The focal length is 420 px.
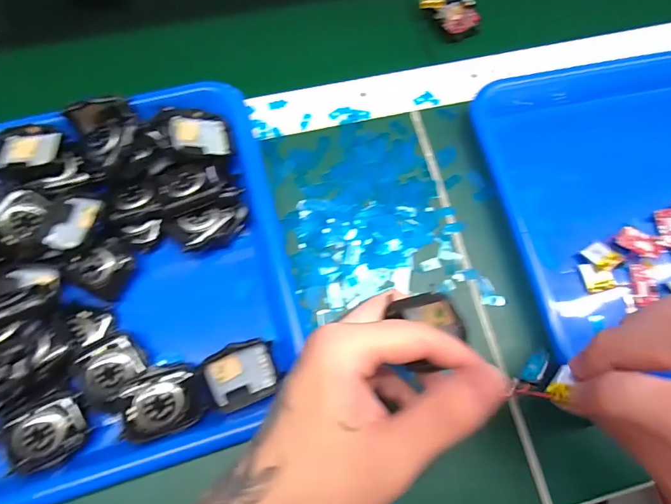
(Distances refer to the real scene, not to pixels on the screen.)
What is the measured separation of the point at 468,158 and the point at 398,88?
8.5 cm

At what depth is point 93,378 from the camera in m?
0.266

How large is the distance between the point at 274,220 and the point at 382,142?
113mm

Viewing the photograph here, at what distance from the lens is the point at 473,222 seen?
319mm

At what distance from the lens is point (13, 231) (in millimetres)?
285

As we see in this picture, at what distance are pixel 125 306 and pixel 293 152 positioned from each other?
0.164 meters

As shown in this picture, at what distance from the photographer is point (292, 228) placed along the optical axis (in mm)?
315

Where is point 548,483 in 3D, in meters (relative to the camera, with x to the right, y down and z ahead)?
(0.134, 0.144, 0.262)

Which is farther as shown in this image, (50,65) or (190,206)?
(50,65)

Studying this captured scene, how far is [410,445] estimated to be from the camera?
167mm

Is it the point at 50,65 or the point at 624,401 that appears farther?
the point at 50,65

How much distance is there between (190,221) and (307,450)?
176 millimetres

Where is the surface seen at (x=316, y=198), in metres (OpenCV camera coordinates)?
(-0.014, -0.041, 0.322)

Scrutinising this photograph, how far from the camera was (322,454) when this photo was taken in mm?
171

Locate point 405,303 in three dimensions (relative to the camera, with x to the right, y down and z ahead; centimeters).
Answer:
(3.6, 2.6, 21.5)

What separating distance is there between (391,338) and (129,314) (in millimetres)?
195

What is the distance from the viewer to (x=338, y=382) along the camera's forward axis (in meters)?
0.179

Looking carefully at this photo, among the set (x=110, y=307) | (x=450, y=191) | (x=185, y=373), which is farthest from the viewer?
(x=450, y=191)

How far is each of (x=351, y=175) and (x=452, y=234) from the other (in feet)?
0.296

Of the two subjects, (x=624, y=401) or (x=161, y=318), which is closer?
(x=624, y=401)

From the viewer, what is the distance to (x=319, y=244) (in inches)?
12.33

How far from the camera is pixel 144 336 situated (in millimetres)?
295

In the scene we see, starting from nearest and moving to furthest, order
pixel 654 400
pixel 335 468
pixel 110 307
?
pixel 654 400
pixel 335 468
pixel 110 307
